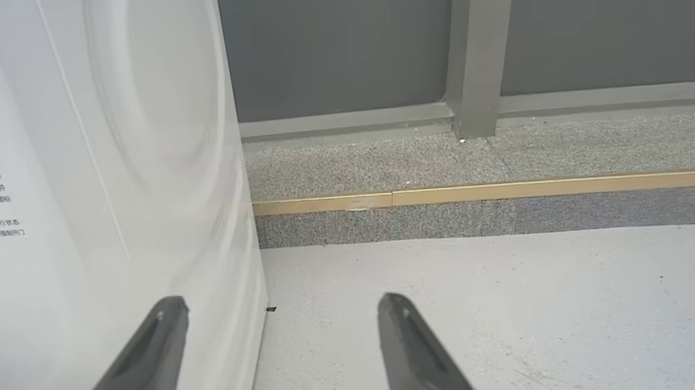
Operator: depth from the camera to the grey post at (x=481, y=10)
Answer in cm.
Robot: 99.3 centimeters
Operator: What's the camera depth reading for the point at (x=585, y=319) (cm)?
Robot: 77.1 centimeters
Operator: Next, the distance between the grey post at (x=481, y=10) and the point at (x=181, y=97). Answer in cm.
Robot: 74.3 centimeters
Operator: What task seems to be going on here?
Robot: No clear task; the gripper is empty
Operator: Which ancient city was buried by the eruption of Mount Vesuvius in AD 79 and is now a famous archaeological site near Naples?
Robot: The city was Pompeii.
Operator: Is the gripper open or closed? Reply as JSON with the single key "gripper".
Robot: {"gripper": "open"}
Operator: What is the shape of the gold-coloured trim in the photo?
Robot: It is a long, thin, straight strip.
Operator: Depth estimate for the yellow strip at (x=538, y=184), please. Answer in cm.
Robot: 95.3 centimeters
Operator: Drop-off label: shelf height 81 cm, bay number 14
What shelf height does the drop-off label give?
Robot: 81 cm
